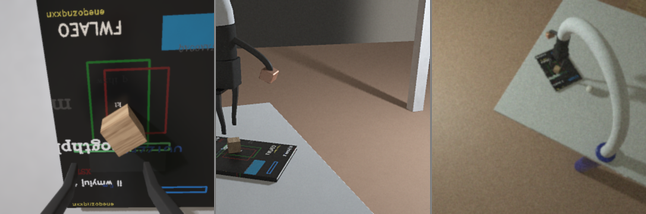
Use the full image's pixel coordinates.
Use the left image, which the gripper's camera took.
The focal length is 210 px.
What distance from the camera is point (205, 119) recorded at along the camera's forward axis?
189 mm

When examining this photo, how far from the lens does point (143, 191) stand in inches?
8.66

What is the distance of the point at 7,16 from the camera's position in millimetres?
175

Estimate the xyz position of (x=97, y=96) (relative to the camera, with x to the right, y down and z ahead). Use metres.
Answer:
(-0.009, -0.009, 0.186)

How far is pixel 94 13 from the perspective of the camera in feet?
0.53

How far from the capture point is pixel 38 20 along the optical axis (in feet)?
0.57

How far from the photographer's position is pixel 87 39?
0.17 m

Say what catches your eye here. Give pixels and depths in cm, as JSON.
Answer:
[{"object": "cube", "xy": [123, 130], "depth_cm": 16.6}, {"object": "book", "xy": [159, 84], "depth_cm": 17.9}]

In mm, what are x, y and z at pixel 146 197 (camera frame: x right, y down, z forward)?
(43, 96, 223)

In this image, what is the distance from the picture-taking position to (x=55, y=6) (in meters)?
0.16

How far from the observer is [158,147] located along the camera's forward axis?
20.1cm
